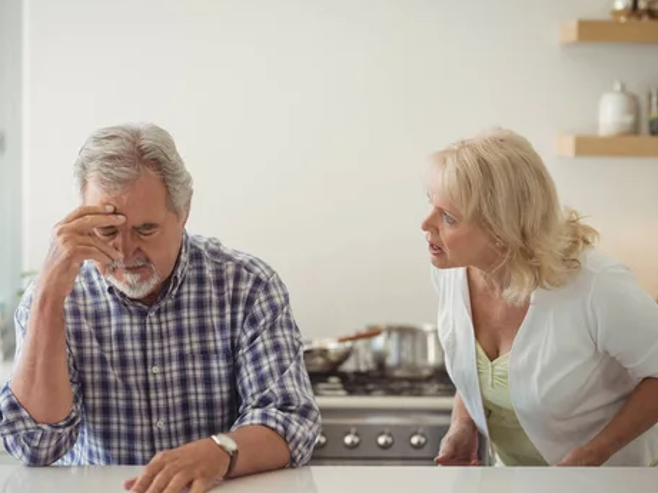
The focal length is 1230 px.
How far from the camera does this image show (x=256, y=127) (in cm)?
389

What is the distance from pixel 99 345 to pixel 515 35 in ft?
6.77

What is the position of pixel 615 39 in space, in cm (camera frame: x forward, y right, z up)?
(374, 87, 63)

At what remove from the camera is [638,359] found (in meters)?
2.44

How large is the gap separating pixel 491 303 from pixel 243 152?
1.49m

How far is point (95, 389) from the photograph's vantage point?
2.33m

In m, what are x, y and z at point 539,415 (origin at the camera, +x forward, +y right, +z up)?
(2.51, 0.43, -0.34)

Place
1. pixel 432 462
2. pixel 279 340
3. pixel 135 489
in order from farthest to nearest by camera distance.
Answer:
1. pixel 432 462
2. pixel 279 340
3. pixel 135 489

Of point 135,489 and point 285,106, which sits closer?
point 135,489

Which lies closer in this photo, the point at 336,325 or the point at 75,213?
the point at 75,213

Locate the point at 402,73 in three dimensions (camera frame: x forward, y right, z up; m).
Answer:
(3.90, 0.23, 0.55)

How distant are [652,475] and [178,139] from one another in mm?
2165

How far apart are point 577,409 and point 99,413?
37.8 inches

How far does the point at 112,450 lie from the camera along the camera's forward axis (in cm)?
234

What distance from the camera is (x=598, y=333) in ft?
7.99

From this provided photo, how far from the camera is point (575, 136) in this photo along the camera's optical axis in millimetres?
3762

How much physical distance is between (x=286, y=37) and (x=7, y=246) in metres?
1.13

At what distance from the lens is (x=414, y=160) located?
392 centimetres

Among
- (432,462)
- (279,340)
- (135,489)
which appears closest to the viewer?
(135,489)

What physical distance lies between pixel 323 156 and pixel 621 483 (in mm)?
2033

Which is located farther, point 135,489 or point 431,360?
point 431,360

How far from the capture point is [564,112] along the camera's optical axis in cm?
393

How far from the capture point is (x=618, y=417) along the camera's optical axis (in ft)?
8.15
